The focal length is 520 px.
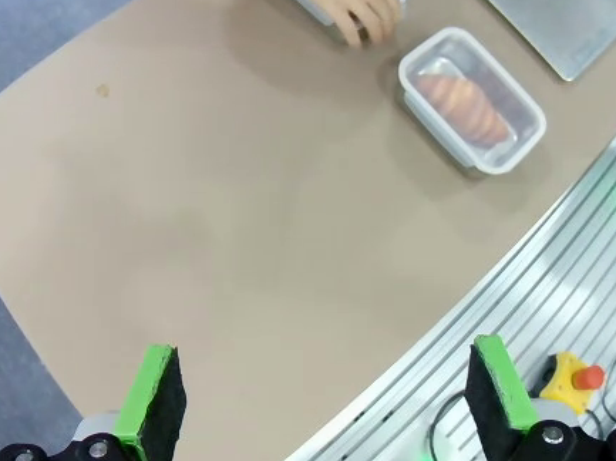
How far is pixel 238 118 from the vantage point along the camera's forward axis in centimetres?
63.0

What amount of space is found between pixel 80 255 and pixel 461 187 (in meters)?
0.483

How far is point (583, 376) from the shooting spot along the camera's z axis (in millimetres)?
662

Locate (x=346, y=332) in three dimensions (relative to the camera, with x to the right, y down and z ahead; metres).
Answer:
(0.044, 0.118, 0.590)

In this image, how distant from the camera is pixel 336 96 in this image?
0.653 m

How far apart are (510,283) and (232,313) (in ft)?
1.476

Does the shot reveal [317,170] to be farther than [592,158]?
No

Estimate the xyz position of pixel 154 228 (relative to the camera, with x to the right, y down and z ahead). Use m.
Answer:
(-0.181, -0.002, 0.590)

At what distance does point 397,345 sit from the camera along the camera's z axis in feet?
1.948

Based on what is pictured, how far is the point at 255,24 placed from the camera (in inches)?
26.06

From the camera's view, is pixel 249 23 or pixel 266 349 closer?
pixel 266 349

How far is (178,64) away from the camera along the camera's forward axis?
63.7 centimetres

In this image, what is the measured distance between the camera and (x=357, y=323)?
0.594m

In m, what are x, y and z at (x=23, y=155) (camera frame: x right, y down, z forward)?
(-0.365, -0.092, 0.588)

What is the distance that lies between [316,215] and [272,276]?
0.091 meters

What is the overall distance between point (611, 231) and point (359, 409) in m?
0.546

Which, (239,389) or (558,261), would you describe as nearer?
(239,389)

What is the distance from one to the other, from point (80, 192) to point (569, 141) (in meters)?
0.674

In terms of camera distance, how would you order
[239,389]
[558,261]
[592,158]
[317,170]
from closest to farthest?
[239,389] < [317,170] < [592,158] < [558,261]

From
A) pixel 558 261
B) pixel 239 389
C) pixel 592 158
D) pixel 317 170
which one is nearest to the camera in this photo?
pixel 239 389

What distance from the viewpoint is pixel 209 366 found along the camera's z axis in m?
0.565

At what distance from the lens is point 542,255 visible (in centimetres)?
79.2

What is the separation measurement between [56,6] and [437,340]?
166.9 cm
